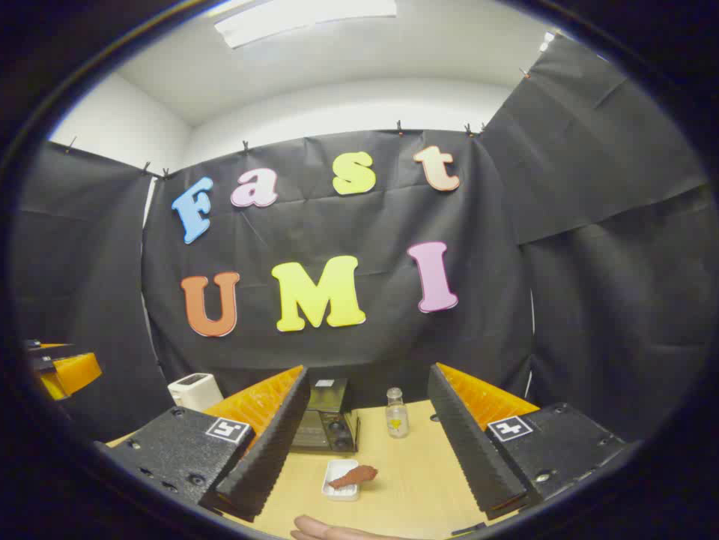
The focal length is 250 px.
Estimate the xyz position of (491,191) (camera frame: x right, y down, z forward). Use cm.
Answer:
(64.6, -44.2, 99.7)

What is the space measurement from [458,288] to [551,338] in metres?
0.50

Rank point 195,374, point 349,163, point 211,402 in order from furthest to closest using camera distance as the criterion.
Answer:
1. point 349,163
2. point 195,374
3. point 211,402

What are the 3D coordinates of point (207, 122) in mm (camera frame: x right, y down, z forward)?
(-1481, -1622, 1524)

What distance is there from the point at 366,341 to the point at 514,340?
65.5 cm

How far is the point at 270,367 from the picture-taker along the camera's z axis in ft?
2.88

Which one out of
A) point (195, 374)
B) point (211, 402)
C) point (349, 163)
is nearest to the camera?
point (211, 402)

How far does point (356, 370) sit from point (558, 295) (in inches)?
35.20

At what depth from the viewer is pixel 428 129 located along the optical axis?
1.11 m

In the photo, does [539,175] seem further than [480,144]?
No

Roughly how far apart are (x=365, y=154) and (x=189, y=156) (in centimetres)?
161.2

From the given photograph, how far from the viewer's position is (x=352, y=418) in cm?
53.7

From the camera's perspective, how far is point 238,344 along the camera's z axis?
888 millimetres

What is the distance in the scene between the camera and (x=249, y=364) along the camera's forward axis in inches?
34.43

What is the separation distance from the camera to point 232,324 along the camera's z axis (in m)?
0.90

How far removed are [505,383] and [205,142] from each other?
2.78 metres

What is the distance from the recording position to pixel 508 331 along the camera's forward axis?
0.87 m

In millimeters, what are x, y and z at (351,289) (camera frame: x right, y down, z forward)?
(-31, 88, 941)

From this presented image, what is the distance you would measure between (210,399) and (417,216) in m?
1.25

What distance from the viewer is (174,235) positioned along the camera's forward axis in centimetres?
93.4

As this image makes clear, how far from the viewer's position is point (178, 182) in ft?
3.18

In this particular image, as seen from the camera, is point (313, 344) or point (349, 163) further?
point (349, 163)
